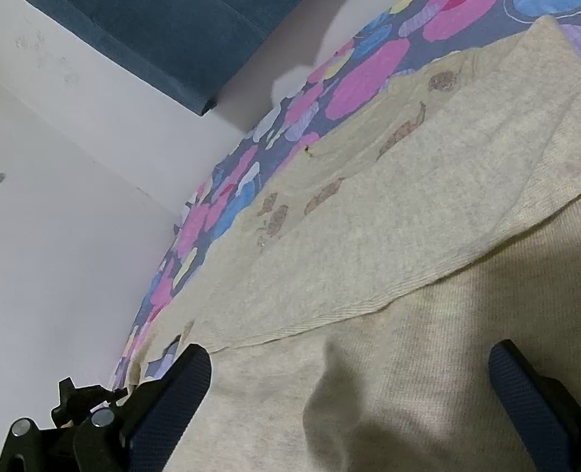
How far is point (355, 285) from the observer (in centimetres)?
20.2

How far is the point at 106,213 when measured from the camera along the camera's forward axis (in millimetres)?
1213

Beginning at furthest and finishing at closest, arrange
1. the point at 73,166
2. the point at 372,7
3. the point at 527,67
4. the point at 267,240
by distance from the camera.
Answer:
the point at 73,166 > the point at 372,7 > the point at 267,240 > the point at 527,67

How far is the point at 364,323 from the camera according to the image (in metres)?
0.176

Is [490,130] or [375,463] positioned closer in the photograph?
[375,463]

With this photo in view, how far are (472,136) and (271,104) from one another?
0.700 m

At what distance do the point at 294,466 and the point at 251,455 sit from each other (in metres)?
0.048

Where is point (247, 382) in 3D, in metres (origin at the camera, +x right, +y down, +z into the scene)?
(-0.036, 0.111, 0.245)

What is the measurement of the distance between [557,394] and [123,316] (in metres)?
1.306

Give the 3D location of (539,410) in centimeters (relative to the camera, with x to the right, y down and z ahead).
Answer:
(6.1, 4.5, 6.2)

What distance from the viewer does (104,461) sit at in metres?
0.053

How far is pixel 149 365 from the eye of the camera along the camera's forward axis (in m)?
0.529

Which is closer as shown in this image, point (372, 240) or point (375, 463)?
point (375, 463)

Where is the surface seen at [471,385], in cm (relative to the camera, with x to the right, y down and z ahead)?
(6.3, 5.3, 10.2)

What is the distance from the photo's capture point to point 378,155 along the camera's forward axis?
27.1 centimetres

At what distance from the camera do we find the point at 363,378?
15.2cm

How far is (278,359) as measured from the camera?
227mm

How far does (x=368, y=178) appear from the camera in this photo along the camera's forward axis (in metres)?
0.263

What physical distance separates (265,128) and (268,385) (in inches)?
25.09

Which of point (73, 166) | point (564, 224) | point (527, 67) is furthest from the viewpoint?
point (73, 166)

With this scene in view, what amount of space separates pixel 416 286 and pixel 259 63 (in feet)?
2.365

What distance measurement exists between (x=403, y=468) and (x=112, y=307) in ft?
4.126

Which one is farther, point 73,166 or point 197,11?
point 73,166
